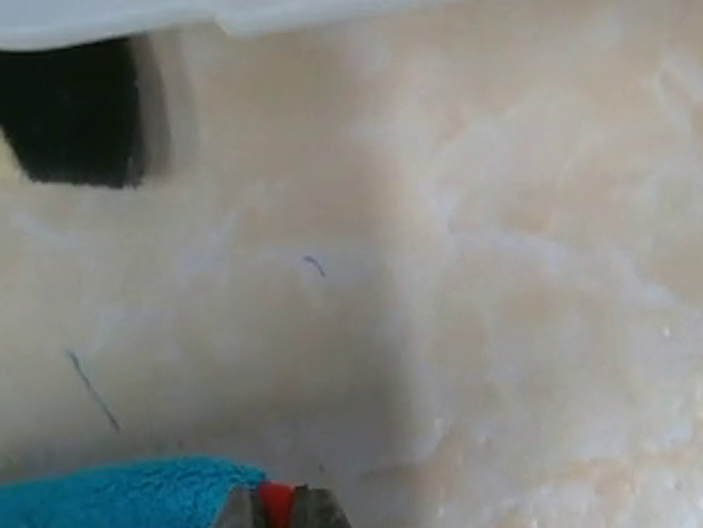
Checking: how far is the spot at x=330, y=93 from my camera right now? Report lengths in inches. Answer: 9.8 inches
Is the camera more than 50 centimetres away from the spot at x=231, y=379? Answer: no
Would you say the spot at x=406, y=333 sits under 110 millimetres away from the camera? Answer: no
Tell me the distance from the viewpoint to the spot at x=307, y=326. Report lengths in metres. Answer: 0.246 metres
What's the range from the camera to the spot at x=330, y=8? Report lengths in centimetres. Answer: 14.3 centimetres
